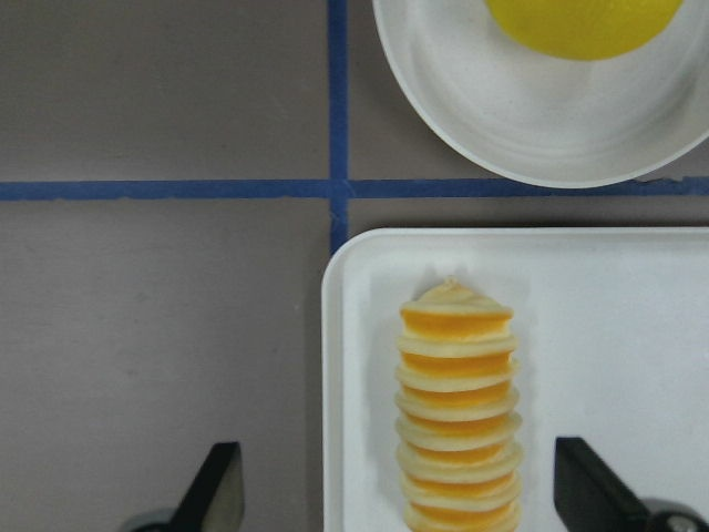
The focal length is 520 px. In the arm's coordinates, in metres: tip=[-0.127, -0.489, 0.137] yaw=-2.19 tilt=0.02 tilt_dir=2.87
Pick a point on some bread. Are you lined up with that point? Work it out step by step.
Bread: at (456, 411)
Going straight down, the gripper lands at: (376, 337)
Error right in the picture ≈ 0.037 m
Error up in the picture ≈ -0.028 m
Picture right, in the arm's axes = (cos(yaw), sin(yaw)) = (cos(-2.19), sin(-2.19)) = (-0.580, -0.814)
Picture up, in the arm's axes = (-sin(yaw), cos(yaw)) = (0.814, -0.580)
Move = error right * picture right + error up * picture up = 0.037 * (-0.580, -0.814) + (-0.028) * (0.814, -0.580) = (-0.044, -0.014) m
Goal = tip + move = (-0.127, -0.489) + (-0.044, -0.014) = (-0.171, -0.503) m
Length of the move = sqrt((-0.044)^2 + (-0.014)^2) = 0.046 m
Lined up (within 0.02 m)? 0.046 >= 0.02, so no
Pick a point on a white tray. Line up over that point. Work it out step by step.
White tray: at (620, 334)
Going straight down, the gripper lands at: (376, 337)
Error right in the picture ≈ 0.137 m
Error up in the picture ≈ -0.002 m
Picture right, in the arm's axes = (cos(yaw), sin(yaw)) = (cos(-2.19), sin(-2.19)) = (-0.580, -0.814)
Picture up, in the arm's axes = (-sin(yaw), cos(yaw)) = (0.814, -0.580)
Move = error right * picture right + error up * picture up = 0.137 * (-0.580, -0.814) + (-0.002) * (0.814, -0.580) = (-0.081, -0.110) m
Goal = tip + move = (-0.127, -0.489) + (-0.081, -0.110) = (-0.208, -0.599) m
Length of the move = sqrt((-0.081)^2 + (-0.110)^2) = 0.137 m
Lined up to begin with (within 0.02 m)? 0.137 >= 0.02, so no
